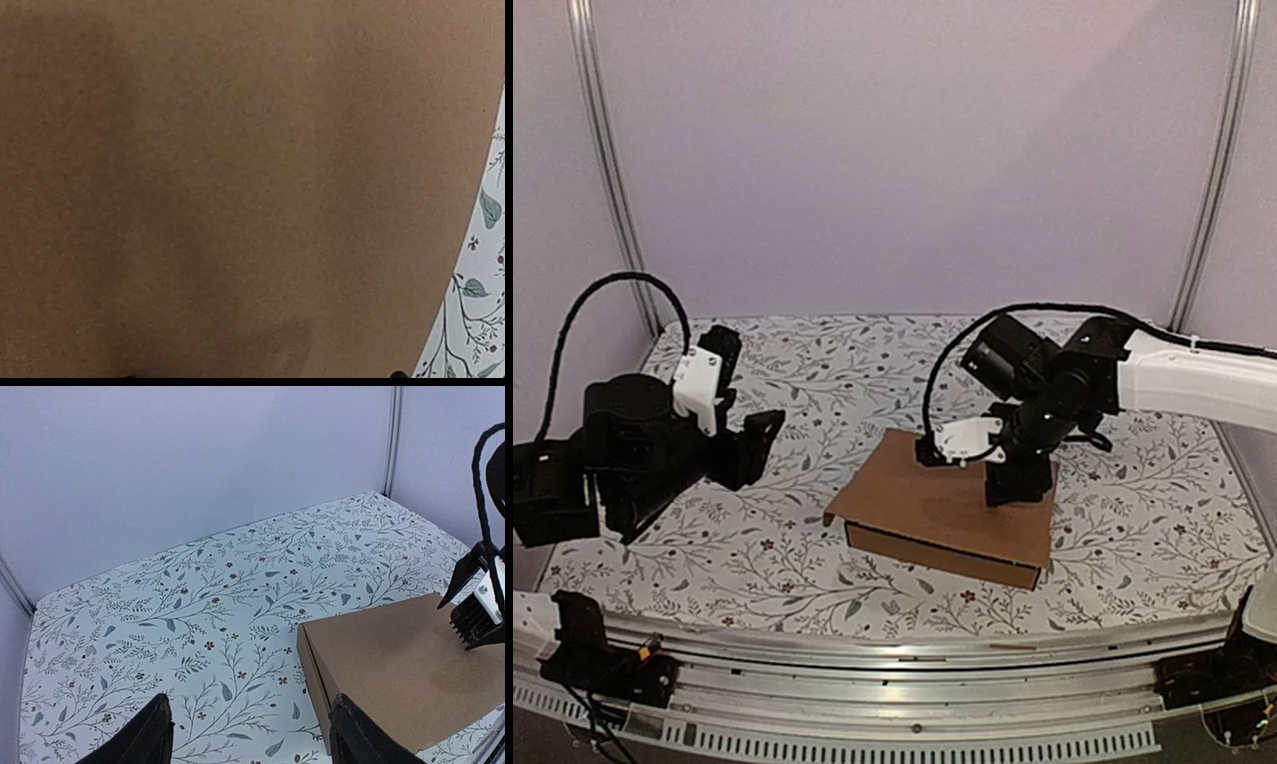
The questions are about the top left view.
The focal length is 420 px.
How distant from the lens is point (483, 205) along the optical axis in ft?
0.853

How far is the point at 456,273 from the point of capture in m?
0.265

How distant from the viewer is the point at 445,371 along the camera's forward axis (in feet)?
0.933

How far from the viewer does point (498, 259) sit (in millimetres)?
275

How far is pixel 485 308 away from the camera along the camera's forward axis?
0.925 feet

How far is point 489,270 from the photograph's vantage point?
0.274m

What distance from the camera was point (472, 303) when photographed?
10.87 inches

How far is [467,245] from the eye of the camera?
26.3 cm
